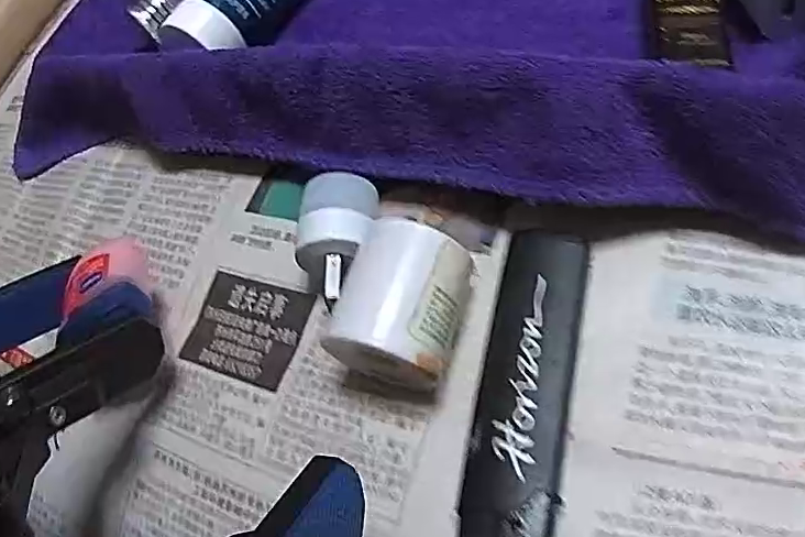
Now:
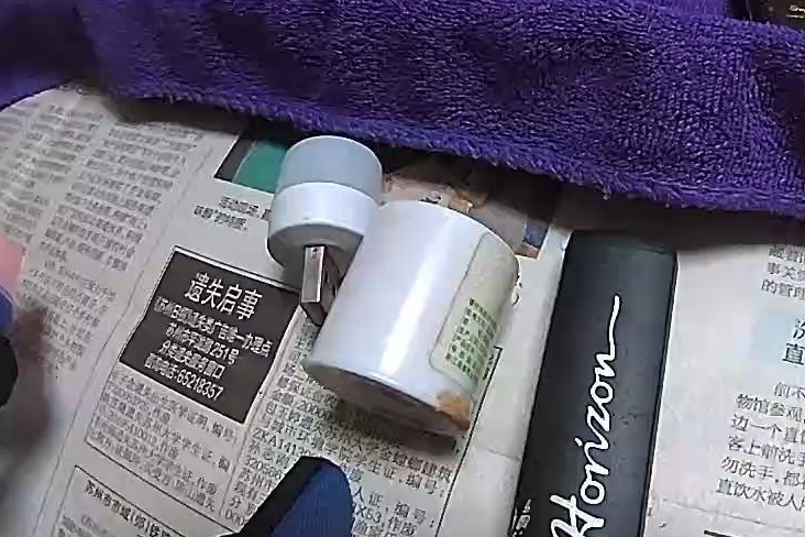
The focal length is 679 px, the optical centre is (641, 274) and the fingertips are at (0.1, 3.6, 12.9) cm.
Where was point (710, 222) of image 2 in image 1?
[616, 216]
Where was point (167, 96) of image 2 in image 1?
[201, 149]
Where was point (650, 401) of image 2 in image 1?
[569, 353]
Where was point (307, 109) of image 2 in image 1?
[312, 153]
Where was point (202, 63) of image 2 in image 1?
[228, 121]
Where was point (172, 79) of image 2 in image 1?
[203, 135]
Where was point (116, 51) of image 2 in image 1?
[154, 115]
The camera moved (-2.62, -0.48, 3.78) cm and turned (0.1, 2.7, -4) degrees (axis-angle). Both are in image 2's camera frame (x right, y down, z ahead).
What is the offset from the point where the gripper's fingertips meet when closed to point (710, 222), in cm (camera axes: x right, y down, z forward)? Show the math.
In image 1: (616, 216)
Lens distortion: small
Corrected for the turn = (616, 216) rotated by (-0.1, -2.7, 4) degrees = (588, 214)
Disparity in x = 588 - 710 = -122 px
Pixels from centre = 588 - 641 = -53 px
Depth = (focal length · move right - pixels from centre · move ahead) / disparity = (679 · (-2.62) - (-53) · 3.78) / (-122) = (-1778.98 - (-200.34)) / (-122) = -1578.64 / (-122) = 12.9 cm
Right of the camera = (x - centre x) · depth / focal length = (710 - 641) · 12.9 / 679 = 1.3 cm
Down from the camera = (y - centre y) · depth / focal length = (222 - 274) · 12.9 / 679 = -1.0 cm
Offset = (right, down, depth) - fingertips = (1.3, -1.0, 12.9) - (0.1, 3.6, 12.9) = (1.2, -4.6, 0.0) cm
Is that point where the fingertips would close? no
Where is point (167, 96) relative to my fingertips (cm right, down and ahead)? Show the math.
In image 1: (201, 149)
Lens distortion: too large to triangulate
Depth ≈ 14.3 cm
Right of the camera ≈ -12.5 cm
Down from the camera ≈ -4.7 cm
Offset = (right, down, depth) - fingertips = (-12.5, -4.7, 14.3) - (0.1, 3.6, 12.9) = (-12.6, -8.3, 1.4) cm
Is that point where the fingertips would close? no
